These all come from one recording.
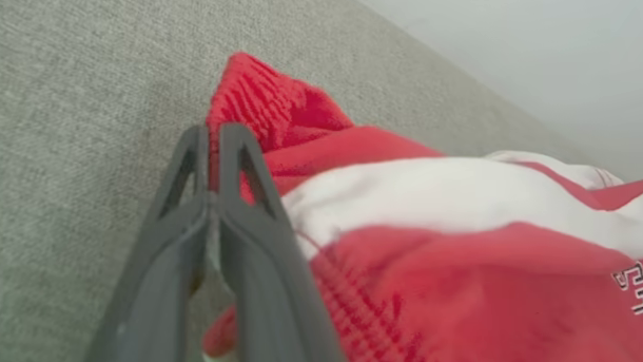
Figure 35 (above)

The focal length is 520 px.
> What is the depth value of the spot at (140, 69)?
13.7 cm.
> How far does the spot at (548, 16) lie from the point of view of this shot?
46.3 cm.
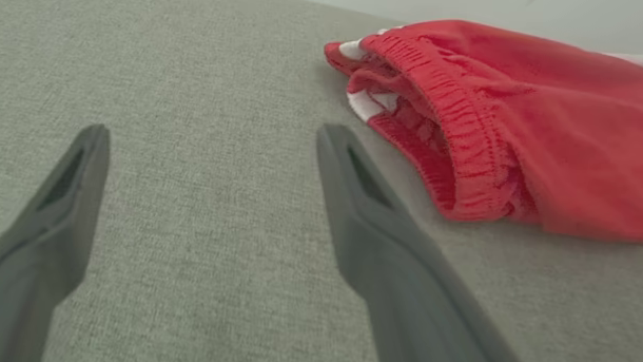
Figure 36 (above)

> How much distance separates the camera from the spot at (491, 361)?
6.7 cm.
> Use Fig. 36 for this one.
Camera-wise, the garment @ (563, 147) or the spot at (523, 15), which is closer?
The garment @ (563, 147).
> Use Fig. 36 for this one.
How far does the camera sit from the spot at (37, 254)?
7.0 cm.
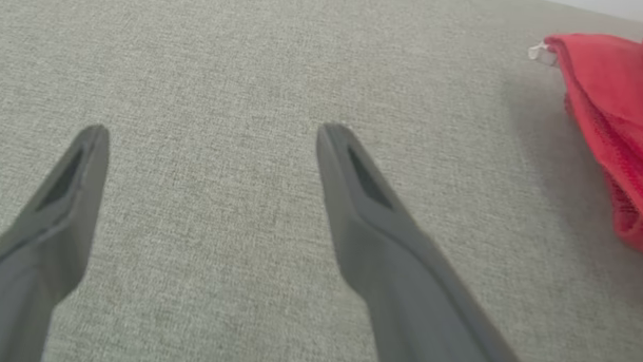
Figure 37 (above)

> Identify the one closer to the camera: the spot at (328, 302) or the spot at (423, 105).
The spot at (328, 302).
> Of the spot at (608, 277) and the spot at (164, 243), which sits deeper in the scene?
The spot at (608, 277).
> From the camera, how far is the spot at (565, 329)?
21.6 cm.
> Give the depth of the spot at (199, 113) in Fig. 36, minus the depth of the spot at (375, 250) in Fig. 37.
16.0 cm.
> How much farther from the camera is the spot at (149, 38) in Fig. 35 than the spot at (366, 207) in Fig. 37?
5.4 cm.
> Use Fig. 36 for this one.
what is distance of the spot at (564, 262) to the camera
25.0 cm.
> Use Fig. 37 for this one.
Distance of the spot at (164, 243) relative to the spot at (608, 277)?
18.0 cm.
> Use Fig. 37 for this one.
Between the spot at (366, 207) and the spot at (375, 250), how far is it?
0.8 cm.
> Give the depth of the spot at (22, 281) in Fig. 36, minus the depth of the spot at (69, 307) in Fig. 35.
-2.9 cm.
